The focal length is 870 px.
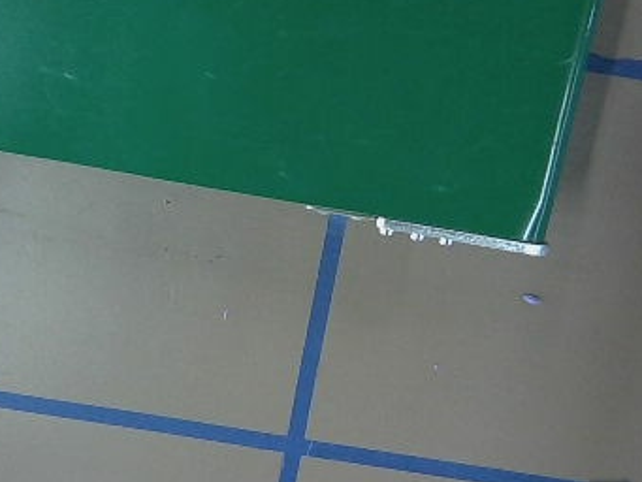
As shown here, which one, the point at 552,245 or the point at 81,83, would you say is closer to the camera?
the point at 81,83

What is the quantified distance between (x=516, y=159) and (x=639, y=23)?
0.123 meters

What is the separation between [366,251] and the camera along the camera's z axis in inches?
19.00

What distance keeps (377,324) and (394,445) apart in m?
0.074

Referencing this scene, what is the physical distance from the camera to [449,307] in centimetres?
49.4

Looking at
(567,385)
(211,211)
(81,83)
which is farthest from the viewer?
(567,385)

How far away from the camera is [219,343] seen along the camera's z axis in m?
0.491

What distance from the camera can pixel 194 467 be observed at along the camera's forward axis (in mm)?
510

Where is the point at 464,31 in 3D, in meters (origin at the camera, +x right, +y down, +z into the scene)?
(0.063, -0.093, 0.386)

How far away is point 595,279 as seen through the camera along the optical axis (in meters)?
0.495

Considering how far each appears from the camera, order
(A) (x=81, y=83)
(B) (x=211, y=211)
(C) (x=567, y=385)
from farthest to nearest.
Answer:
1. (C) (x=567, y=385)
2. (B) (x=211, y=211)
3. (A) (x=81, y=83)

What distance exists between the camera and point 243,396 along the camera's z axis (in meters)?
0.500

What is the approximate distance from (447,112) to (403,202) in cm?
4.5

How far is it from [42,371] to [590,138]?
0.328 meters

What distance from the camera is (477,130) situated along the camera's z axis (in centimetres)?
39.7

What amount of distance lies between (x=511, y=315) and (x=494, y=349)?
0.022 m

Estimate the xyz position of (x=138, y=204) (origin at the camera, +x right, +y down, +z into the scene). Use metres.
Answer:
(-0.099, -0.020, 0.468)

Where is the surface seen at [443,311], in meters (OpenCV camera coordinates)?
(0.067, 0.039, 0.494)

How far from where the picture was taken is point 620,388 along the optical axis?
0.513 m

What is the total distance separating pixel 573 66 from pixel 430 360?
7.38 inches

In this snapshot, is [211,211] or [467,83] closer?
[467,83]

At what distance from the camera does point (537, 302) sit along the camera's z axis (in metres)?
0.496

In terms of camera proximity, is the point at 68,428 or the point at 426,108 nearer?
the point at 426,108
